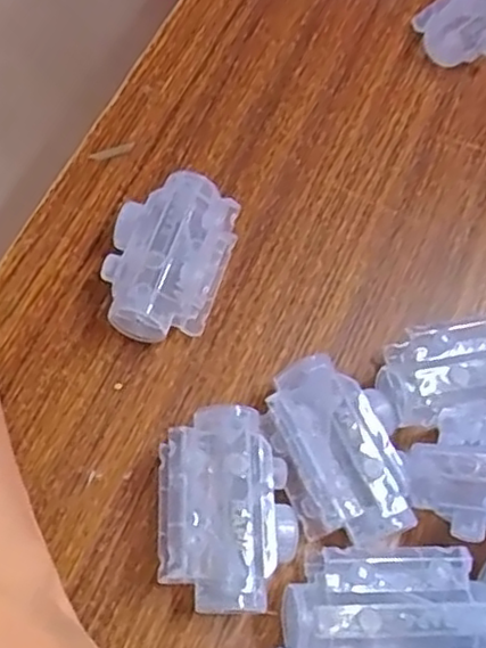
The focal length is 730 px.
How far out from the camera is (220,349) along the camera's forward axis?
30.0cm

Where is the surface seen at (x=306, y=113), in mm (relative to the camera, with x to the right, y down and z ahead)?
(30, -99, 358)

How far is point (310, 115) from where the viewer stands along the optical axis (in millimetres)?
358

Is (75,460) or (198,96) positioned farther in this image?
(198,96)

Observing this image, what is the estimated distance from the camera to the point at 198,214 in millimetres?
297

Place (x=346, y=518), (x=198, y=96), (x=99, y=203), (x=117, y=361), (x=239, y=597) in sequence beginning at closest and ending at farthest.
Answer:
(x=239, y=597) → (x=346, y=518) → (x=117, y=361) → (x=99, y=203) → (x=198, y=96)

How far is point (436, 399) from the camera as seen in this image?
27.5cm

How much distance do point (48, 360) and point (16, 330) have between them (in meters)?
0.02

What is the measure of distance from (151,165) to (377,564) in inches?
7.60

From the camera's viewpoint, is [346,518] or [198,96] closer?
[346,518]

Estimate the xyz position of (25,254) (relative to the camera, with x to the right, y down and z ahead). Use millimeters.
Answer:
(-91, -29, 304)

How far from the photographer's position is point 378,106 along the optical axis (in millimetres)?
365

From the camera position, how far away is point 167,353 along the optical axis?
0.972ft

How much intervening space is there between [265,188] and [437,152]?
85 millimetres

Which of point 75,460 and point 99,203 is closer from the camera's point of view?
point 75,460

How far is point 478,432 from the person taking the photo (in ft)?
0.87

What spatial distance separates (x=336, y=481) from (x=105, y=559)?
8.7cm

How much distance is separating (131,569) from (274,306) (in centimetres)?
12.2

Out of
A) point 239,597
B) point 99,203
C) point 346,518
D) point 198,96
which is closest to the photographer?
point 239,597

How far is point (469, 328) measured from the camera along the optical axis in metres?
0.28

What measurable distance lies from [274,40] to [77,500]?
0.788ft

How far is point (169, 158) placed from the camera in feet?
1.09

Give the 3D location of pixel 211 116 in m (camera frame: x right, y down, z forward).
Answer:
(-0.015, -0.097, 0.349)
